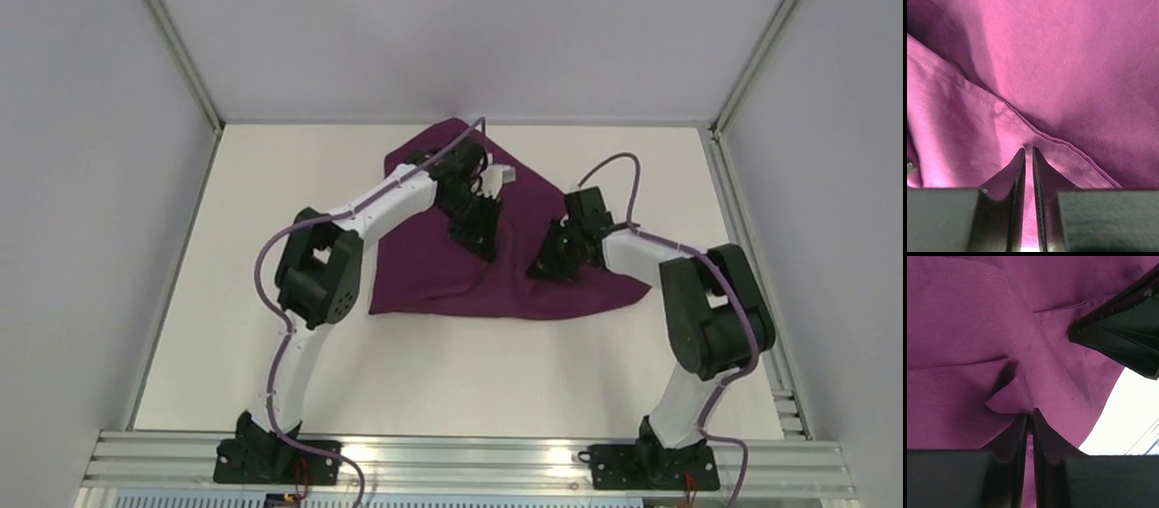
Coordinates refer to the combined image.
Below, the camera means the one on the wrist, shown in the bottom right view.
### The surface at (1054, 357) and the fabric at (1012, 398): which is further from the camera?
the surface at (1054, 357)

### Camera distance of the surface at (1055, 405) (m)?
0.175 metres

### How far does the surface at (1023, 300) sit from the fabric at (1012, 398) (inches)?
2.6 inches

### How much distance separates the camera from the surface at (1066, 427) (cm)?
19.3 centimetres

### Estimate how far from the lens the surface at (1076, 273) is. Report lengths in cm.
17.8 centimetres

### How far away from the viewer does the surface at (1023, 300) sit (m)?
0.140 metres

